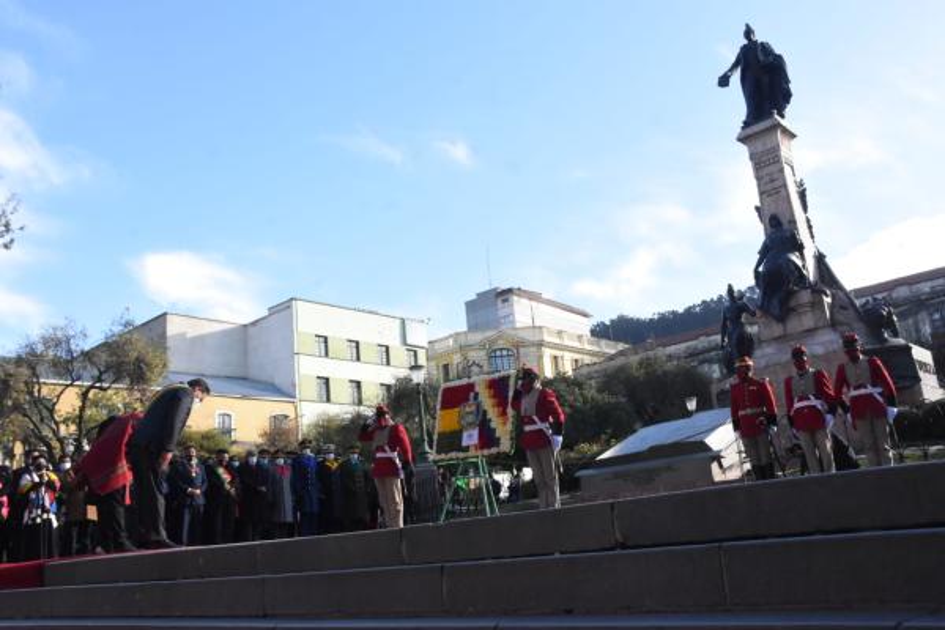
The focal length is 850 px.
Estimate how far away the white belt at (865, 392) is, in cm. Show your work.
Endpoints: (848, 394), (884, 399)
Actual size ≈ 41.0 cm
Size in the image = √((884 − 848)² + (399 − 394)²) = 36 px
Depth = focal length × actual size ÷ size in the image = 850 × 41.0 ÷ 36 = 968.1 cm
